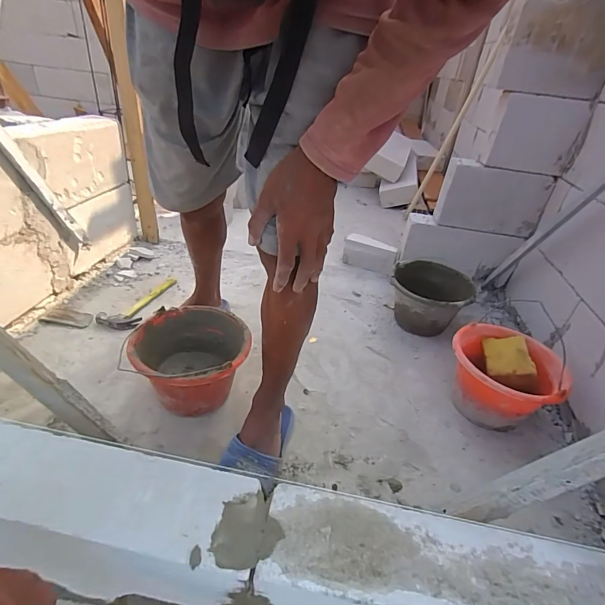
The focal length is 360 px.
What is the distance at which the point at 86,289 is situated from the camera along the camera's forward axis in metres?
1.093

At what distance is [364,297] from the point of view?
4.056ft

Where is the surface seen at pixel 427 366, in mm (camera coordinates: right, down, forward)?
(334, 171, 968)

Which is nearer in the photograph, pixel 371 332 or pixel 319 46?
pixel 319 46

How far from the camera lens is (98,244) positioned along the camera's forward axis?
44.71 inches

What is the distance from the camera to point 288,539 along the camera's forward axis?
0.386 metres

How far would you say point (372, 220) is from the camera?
74.48 inches

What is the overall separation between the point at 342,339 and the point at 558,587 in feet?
2.363

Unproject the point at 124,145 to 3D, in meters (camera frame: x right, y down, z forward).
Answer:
(-0.578, -0.512, 1.191)

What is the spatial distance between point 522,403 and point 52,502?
0.783 metres

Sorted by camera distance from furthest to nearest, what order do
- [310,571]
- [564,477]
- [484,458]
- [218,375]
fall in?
[484,458]
[218,375]
[564,477]
[310,571]

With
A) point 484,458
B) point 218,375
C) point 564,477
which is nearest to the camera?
point 564,477

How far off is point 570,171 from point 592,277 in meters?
0.353

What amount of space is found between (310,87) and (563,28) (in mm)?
896

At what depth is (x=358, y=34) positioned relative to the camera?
38.8 centimetres

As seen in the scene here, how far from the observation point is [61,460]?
0.445 meters

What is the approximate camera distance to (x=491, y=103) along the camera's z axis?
1.783 metres

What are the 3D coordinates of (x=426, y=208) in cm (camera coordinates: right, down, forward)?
(64.3, -48.7, 189.1)

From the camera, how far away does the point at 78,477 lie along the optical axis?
428 millimetres

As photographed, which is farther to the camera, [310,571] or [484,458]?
[484,458]

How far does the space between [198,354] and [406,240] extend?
801mm

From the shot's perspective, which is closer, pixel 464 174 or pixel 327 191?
pixel 327 191

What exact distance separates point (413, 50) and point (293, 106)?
0.138 meters
